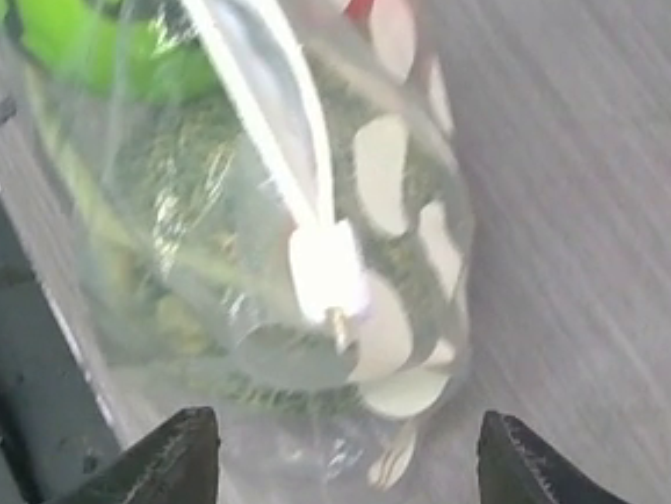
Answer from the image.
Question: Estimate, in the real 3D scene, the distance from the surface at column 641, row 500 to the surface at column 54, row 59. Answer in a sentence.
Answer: As the crow flies, the surface at column 641, row 500 to the surface at column 54, row 59 is 26.7 cm.

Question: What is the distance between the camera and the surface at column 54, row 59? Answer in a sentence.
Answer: The distance between the camera and the surface at column 54, row 59 comes out to 21.2 cm.

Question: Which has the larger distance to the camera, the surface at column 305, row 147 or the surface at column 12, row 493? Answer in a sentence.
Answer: From the camera's viewpoint, the farther of the surface at column 305, row 147 and the surface at column 12, row 493 is the surface at column 12, row 493.

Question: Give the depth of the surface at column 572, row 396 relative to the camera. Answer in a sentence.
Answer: Relative to the camera, the surface at column 572, row 396 sits at a depth of 36.0 cm.

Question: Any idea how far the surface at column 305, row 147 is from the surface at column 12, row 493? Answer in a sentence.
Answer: The surface at column 305, row 147 and the surface at column 12, row 493 sit about 26.4 cm from each other.

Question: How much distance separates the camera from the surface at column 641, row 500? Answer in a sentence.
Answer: The surface at column 641, row 500 lies at roughly 34.6 cm from the camera.

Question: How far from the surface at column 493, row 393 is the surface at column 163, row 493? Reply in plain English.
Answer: Straight-line distance, the surface at column 163, row 493 to the surface at column 493, row 393: 27.1 cm.

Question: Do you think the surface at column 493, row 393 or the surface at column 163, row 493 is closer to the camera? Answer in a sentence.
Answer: Between the surface at column 493, row 393 and the surface at column 163, row 493, the lens is nearest to the surface at column 163, row 493.

